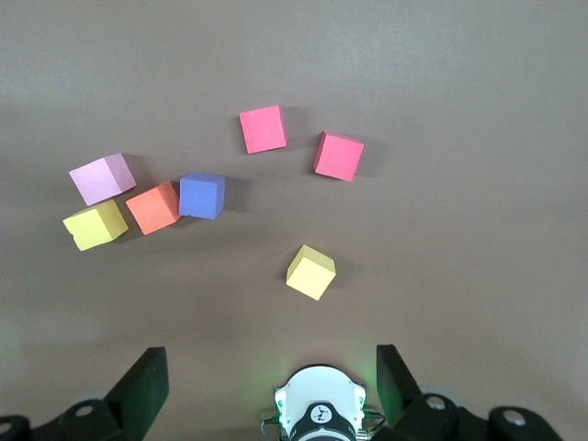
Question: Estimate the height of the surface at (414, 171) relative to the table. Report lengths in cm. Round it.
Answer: It's 0 cm up.

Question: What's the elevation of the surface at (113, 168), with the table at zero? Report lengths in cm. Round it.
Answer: It's 5 cm up.

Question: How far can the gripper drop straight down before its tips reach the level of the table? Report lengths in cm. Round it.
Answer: The drop is 46 cm.

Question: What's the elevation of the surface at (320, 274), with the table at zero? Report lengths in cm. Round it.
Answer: It's 6 cm up.

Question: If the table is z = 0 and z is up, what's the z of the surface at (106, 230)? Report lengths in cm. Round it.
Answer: It's 6 cm up.

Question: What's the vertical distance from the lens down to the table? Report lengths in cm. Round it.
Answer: The camera is at 60 cm.

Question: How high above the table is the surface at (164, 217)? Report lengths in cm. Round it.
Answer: Its height is 6 cm.

